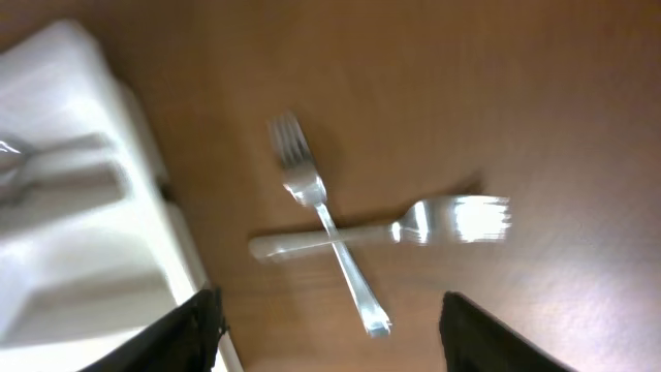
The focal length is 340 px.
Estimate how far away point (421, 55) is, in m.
0.218
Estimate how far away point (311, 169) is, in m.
0.255
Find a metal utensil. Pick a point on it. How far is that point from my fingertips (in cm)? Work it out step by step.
Where the fingertips would meet: at (326, 307), depth ≈ 9.5 cm
Metal utensil: at (467, 218), depth ≈ 23.7 cm
Forward = object depth - fingertip depth = 23.7 - 9.5 = 14.2 cm
Right of the fingertips ≈ 9.9 cm
Down from the fingertips ≈ -1.1 cm
Straight-line distance = √(forward² + right² + down²) = √(14.2² + 9.9² + (-1.1)²) = 17.3 cm
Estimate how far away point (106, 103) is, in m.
0.226
